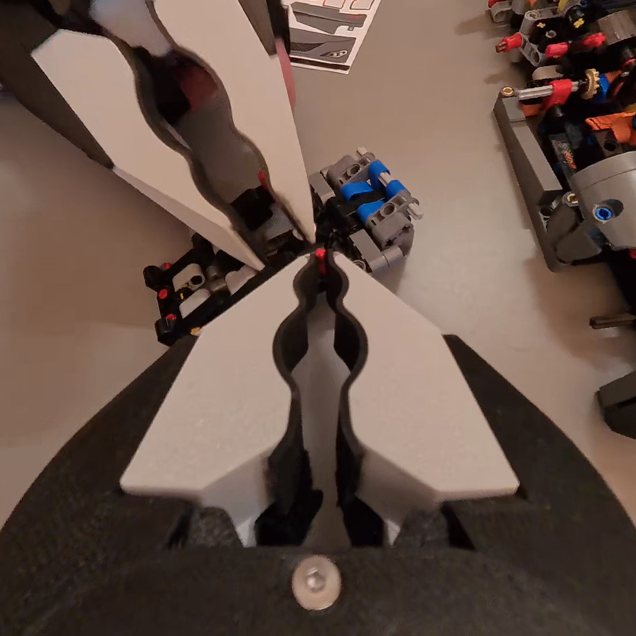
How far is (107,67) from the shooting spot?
0.433 feet

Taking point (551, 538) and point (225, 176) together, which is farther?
point (225, 176)

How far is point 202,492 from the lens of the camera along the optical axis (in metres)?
0.065

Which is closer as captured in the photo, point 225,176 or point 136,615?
point 136,615

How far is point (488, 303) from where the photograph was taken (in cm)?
18.1

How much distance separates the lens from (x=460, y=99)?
22.4cm

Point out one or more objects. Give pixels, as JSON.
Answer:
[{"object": "small red pin", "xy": [321, 261]}]

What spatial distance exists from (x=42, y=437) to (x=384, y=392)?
0.170m

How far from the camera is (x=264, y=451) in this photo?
0.070 m

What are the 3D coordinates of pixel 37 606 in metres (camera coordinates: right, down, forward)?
(-0.034, 0.035, 0.053)

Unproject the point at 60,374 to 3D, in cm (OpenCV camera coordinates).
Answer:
(-11.8, 2.5, 19.3)

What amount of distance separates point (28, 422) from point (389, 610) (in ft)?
0.634

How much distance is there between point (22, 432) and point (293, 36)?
26.8cm

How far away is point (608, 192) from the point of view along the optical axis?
0.145m

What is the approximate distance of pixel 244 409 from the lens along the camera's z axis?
0.078 m

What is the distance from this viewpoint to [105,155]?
0.141 meters

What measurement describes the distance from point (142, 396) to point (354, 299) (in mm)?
54
